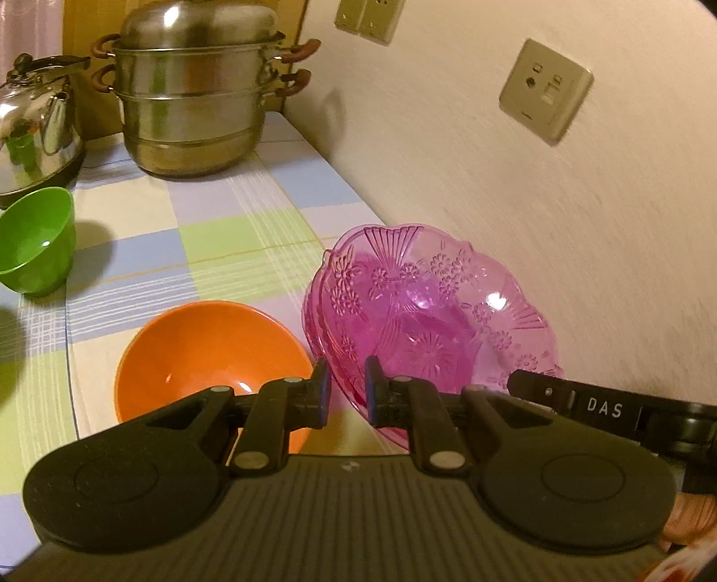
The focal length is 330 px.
> Distance of the steel steamer pot seen at (193,99) from the lens? A rough figure will do. Tell me briefly.
Approximately 379 mm.
> Please tell me the depth of the spot at pixel (342,416) as seen from the camera. A rough figure will do. Tell me briefly.
Roughly 301 mm from the viewpoint.
> Distance of the checked tablecloth seen at (233,233) from the lens? A rough figure will do. Tell me briefly.
Approximately 430 mm.
> does the spot at pixel (235,82) sit further than 800 mm away from the lens
Answer yes or no.
No
> Q: distance between the spot at pixel (92,228) and the orange bowl seen at (202,349)? A rough figure will do. Tell me briefly.
I get 293 mm.
> If I'm looking through this camera, how far away is the orange bowl seen at (202,349)? A rough figure will do. Tell me briefly.
The depth is 269 mm.
> between the spot at pixel (440,208) and the spot at pixel (324,42) which is further from camera
Tell me briefly.
The spot at pixel (324,42).
